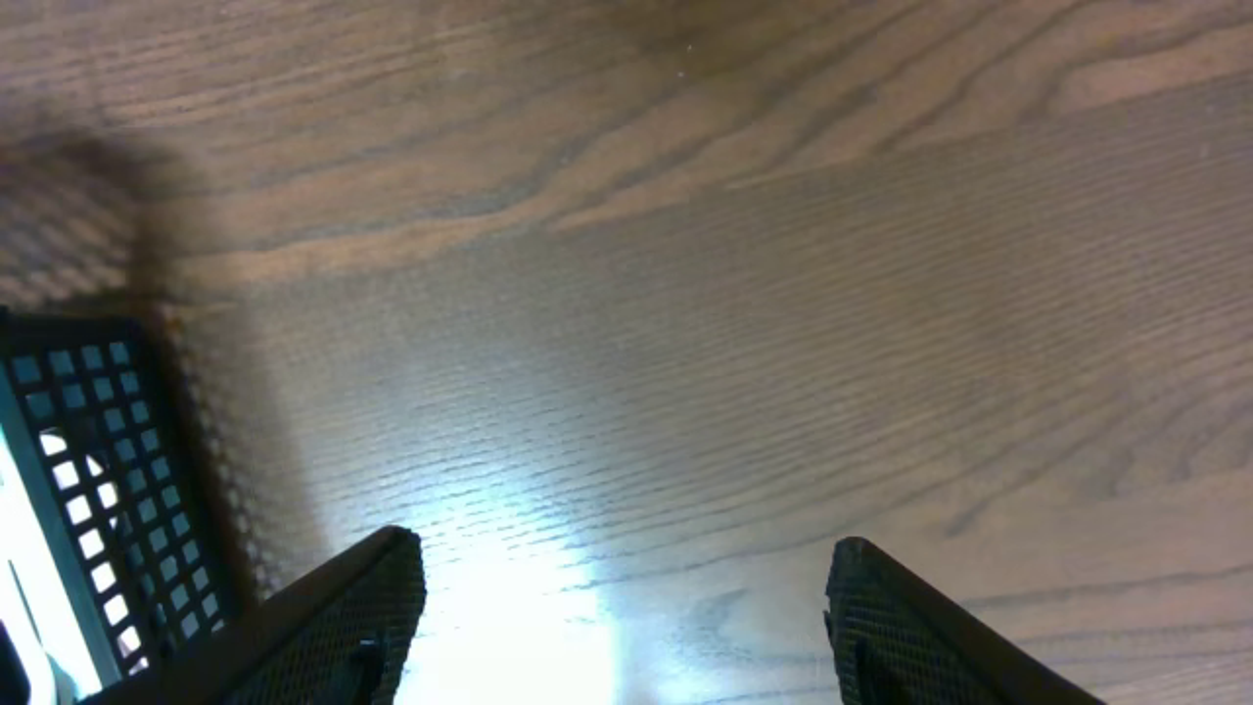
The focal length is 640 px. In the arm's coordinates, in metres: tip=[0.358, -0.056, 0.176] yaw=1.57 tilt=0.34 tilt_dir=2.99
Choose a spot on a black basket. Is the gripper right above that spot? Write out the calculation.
Black basket: at (89, 420)
Spot straight below the gripper: (599, 390)
Gap right in the picture: about -0.182 m
Gap up in the picture: about -0.002 m
Picture right, in the arm's axes = (cos(yaw), sin(yaw)) = (cos(1.57), sin(1.57)) = (0.001, 1.000)
Picture up, in the arm's axes = (-sin(yaw), cos(yaw)) = (-1.000, 0.001)
Move = gap right * picture right + gap up * picture up = -0.182 * (0.001, 1.000) + (-0.002) * (-1.000, 0.001) = (0.002, -0.182) m
Goal = tip + move = (0.358, -0.056) + (0.002, -0.182) = (0.360, -0.238) m
Distance to move = sqrt(0.002^2 + (-0.182)^2) = 0.182 m
Lined up (within 0.02 m)? 0.182 >= 0.02, so no
